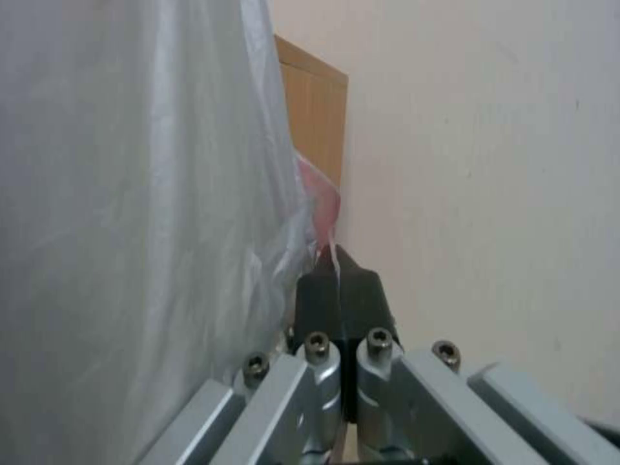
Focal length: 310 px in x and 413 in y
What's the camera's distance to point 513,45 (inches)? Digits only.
19.2
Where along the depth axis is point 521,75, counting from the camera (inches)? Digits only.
19.5
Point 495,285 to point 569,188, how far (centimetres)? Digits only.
16.8
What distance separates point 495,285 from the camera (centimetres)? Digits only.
58.2
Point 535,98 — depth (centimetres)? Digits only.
49.7
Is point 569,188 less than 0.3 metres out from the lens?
No
